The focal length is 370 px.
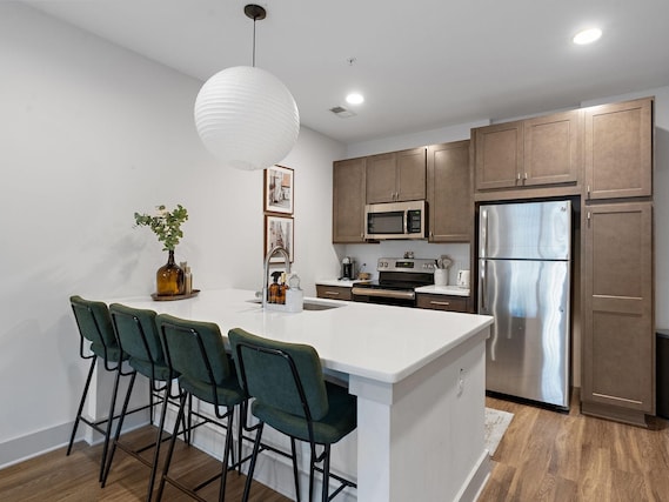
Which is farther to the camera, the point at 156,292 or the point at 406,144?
the point at 406,144

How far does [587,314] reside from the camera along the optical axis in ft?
9.24

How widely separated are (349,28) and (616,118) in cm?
212

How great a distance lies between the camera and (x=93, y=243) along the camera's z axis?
248 cm

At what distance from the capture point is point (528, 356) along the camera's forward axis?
3.01m

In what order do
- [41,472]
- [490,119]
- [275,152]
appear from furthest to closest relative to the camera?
[490,119], [41,472], [275,152]

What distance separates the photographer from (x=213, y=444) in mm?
2256

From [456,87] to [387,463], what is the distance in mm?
2948

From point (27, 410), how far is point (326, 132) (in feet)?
11.9

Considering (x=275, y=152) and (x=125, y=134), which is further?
(x=125, y=134)

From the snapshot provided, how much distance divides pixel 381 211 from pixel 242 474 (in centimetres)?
292

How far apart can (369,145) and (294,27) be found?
2.50 metres

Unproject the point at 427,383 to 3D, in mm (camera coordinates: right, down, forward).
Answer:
(362, 515, 1415)

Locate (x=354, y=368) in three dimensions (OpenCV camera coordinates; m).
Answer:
(0.06, 0.37, 1.15)

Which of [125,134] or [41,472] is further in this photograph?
[125,134]

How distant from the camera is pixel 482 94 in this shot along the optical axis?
10.5ft

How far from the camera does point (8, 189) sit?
85.0 inches

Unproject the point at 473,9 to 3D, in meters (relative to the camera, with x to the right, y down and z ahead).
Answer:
(0.80, -1.39, 2.10)

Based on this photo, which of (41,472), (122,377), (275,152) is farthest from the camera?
(122,377)

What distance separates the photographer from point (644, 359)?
262cm

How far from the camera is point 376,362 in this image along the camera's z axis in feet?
3.84

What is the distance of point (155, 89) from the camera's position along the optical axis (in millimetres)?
2846

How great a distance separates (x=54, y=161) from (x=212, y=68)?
1313 millimetres
